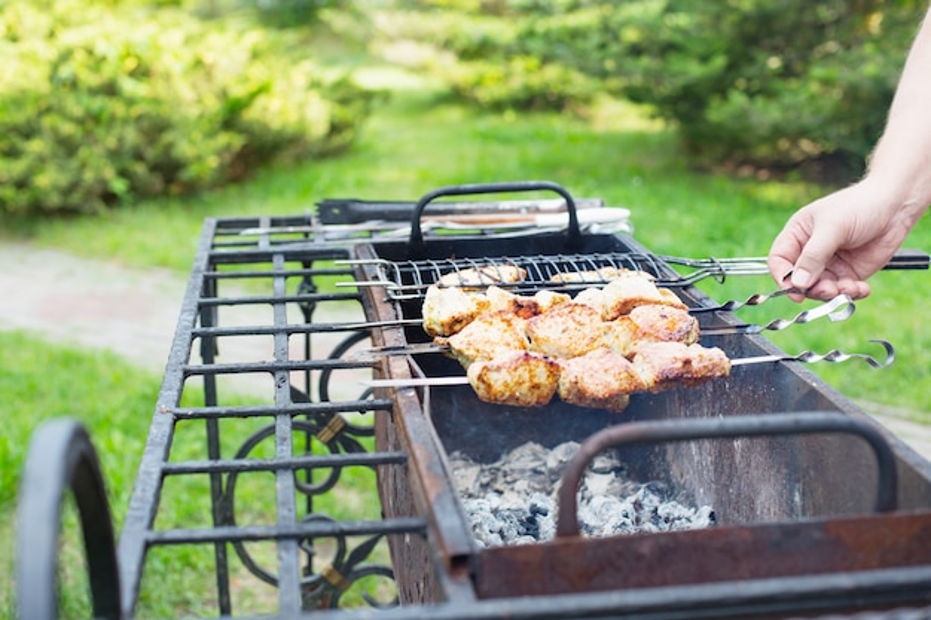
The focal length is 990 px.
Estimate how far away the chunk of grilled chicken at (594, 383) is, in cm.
212.5
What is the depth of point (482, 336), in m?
2.258
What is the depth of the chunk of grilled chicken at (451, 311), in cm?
235.7
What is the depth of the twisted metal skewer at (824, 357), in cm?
208.4
